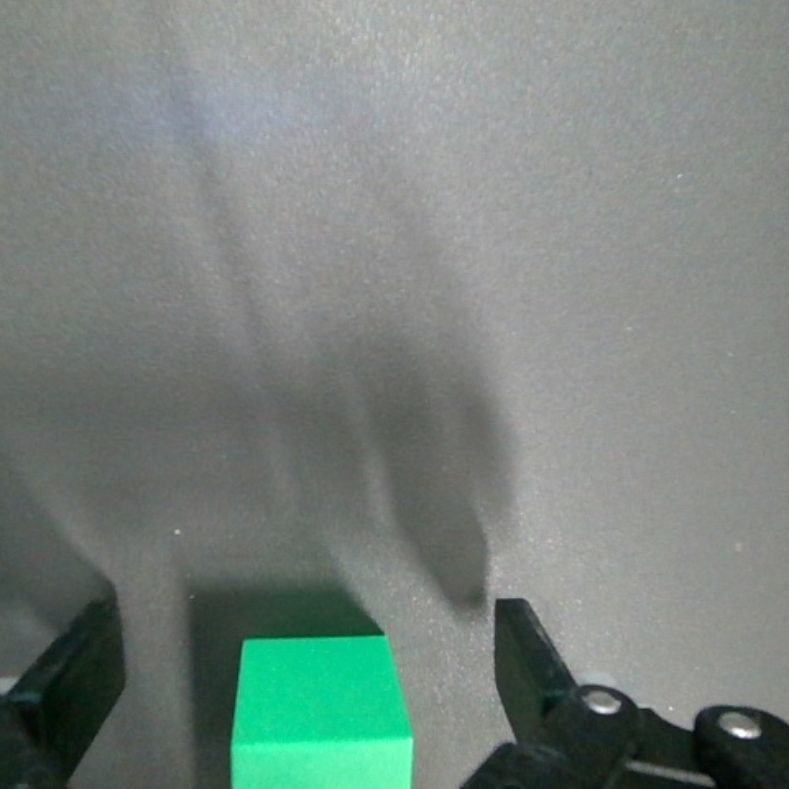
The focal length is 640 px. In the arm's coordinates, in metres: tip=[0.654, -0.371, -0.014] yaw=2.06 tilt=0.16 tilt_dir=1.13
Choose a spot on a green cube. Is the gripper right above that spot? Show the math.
Green cube: at (321, 714)
Going straight down, the gripper lands at: (310, 642)
Error right in the picture ≈ 0.000 m
Error up in the picture ≈ 0.011 m (as if seen from straight overhead; perspective puts the point's pixel below the landing spot)
Picture right, in the arm's axes = (cos(yaw), sin(yaw)) = (cos(2.06), sin(2.06)) = (-0.470, 0.883)
Picture up, in the arm's axes = (-sin(yaw), cos(yaw)) = (-0.883, -0.470)
Move = error right × picture right + error up × picture up = 0.000 × (-0.470, 0.883) + 0.011 × (-0.883, -0.470) = (-0.010, -0.005) m
Goal = tip + move = (0.654, -0.371) + (-0.010, -0.005) = (0.644, -0.376) m
Length of the move = √((-0.010)² + (-0.005)²) = 0.011 m
Lined up (within 0.02 m)? 0.011 < 0.02, so yes
